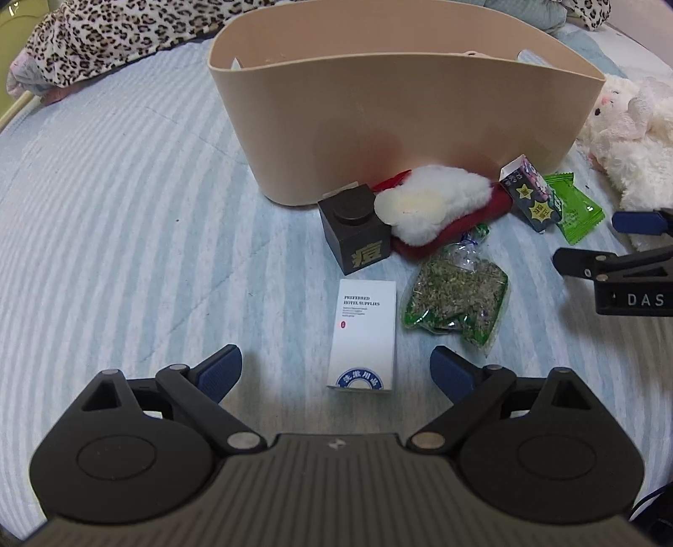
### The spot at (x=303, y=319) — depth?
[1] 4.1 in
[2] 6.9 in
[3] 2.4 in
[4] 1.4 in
[2] 6.9 in

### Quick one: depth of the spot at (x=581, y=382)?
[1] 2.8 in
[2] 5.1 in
[1] 2.8 in

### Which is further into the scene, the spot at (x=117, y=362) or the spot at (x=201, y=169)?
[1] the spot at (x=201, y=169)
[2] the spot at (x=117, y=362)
[1] the spot at (x=201, y=169)

